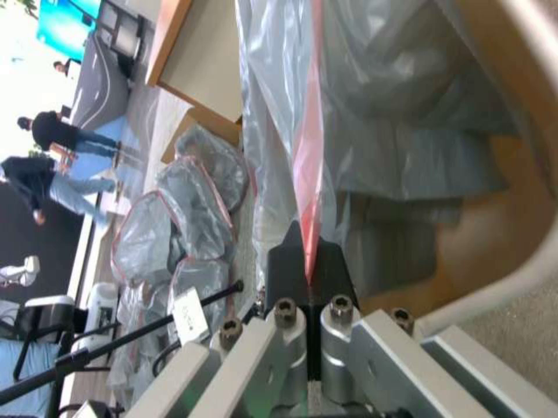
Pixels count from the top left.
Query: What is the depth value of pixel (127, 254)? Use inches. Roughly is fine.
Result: about 44 inches
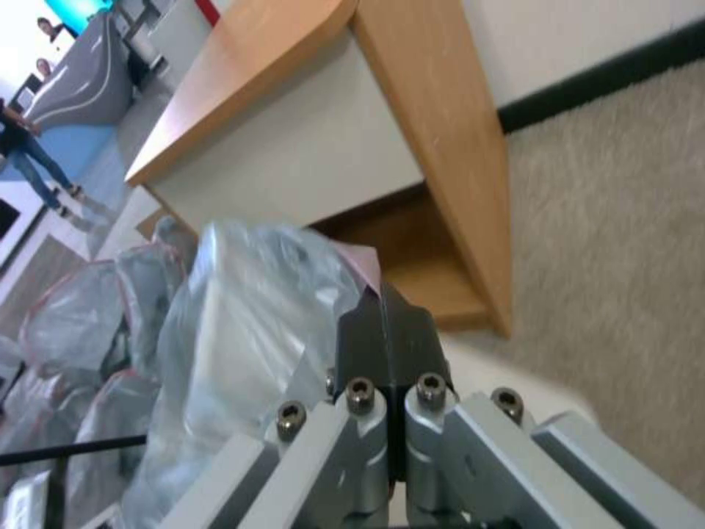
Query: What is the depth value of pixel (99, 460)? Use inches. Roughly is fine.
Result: about 33 inches
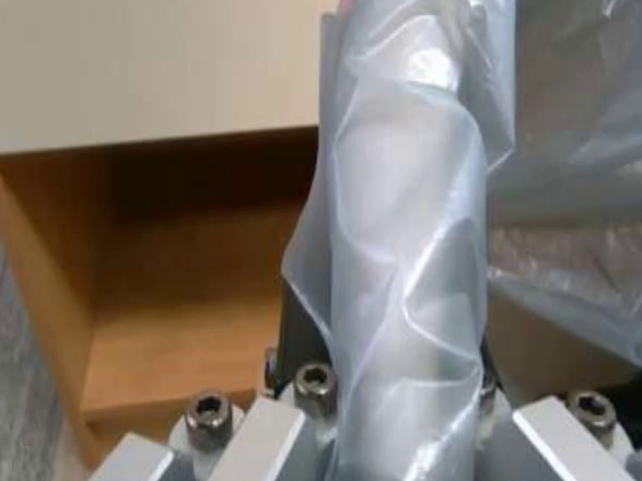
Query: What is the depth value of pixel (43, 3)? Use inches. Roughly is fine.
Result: about 11 inches
